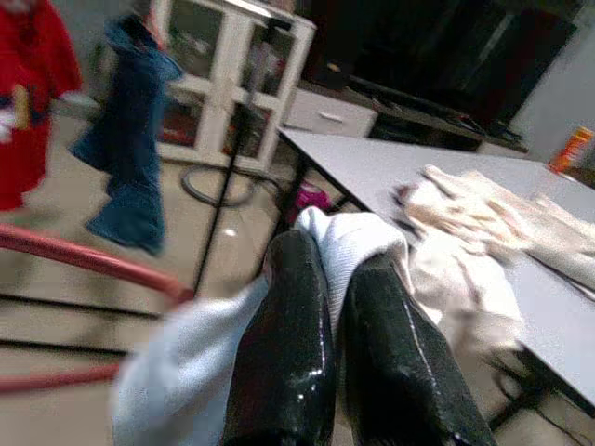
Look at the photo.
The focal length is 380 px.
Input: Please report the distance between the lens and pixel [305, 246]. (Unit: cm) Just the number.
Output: 7.8
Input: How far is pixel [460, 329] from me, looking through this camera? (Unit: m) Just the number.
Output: 0.495
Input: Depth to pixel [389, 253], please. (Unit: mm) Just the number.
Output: 83
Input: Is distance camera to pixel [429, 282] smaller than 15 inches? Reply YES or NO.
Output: NO
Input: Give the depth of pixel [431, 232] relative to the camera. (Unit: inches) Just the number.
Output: 22.7
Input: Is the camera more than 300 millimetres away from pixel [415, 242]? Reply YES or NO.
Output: YES
